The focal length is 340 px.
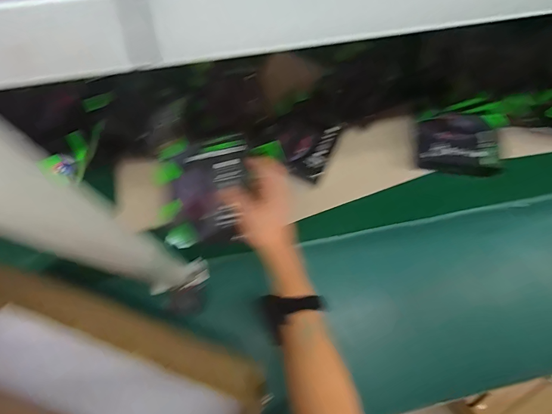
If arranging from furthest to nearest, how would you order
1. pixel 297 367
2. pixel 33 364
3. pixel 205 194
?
pixel 33 364
pixel 205 194
pixel 297 367

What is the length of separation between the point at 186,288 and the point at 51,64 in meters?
0.552

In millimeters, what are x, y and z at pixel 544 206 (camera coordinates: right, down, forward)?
(582, -1, 738)

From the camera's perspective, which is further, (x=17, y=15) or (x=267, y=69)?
(x=267, y=69)

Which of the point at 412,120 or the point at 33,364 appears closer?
the point at 33,364

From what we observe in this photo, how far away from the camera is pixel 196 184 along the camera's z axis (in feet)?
1.782

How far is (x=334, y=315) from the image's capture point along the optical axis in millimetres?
696

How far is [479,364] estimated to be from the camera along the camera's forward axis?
62.3 centimetres

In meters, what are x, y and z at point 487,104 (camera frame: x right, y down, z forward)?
(0.453, -0.220, 0.729)

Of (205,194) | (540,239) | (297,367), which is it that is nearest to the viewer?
(297,367)

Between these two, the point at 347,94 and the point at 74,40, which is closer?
the point at 74,40

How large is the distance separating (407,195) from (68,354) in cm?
76.1

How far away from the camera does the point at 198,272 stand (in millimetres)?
667

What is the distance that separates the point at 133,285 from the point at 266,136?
403 mm

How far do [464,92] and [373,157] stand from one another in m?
0.239

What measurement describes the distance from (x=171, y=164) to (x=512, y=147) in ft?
2.497

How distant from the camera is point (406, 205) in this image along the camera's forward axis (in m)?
0.736

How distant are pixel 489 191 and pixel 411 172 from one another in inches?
6.80

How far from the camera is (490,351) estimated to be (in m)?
0.626

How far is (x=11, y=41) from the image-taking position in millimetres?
138

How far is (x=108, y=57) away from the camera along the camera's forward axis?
15.5cm

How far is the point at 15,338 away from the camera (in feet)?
1.995

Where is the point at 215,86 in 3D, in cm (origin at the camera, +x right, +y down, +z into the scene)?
(-13.1, -26.1, 72.7)
